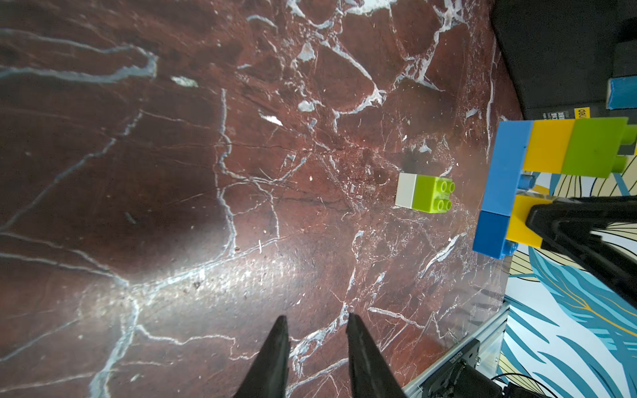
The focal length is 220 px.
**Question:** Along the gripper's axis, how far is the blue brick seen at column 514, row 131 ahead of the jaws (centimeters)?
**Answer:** 10

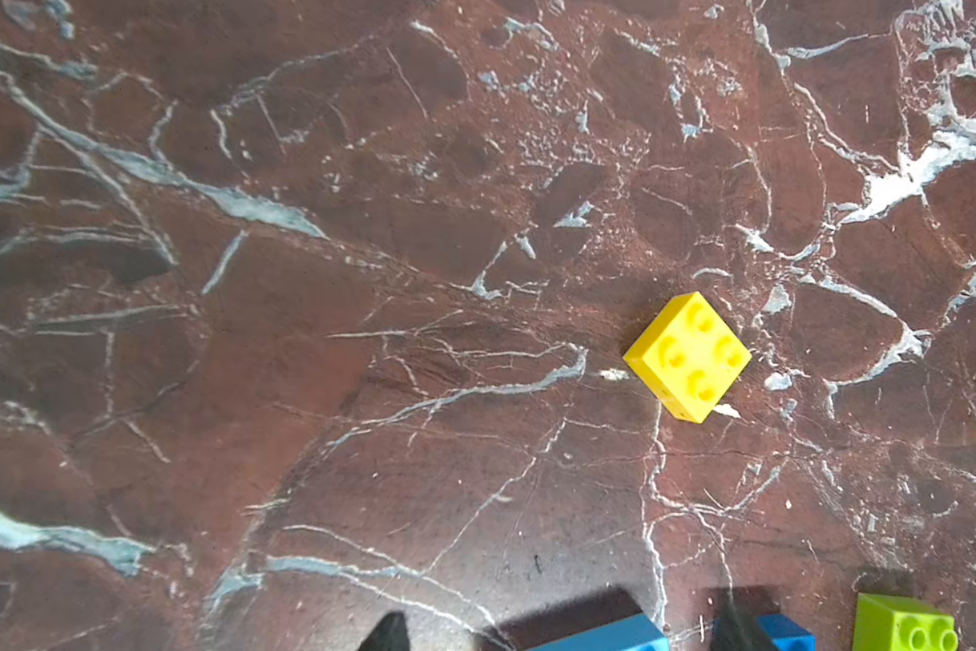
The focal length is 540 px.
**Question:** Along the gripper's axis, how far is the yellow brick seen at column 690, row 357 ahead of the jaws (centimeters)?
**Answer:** 10

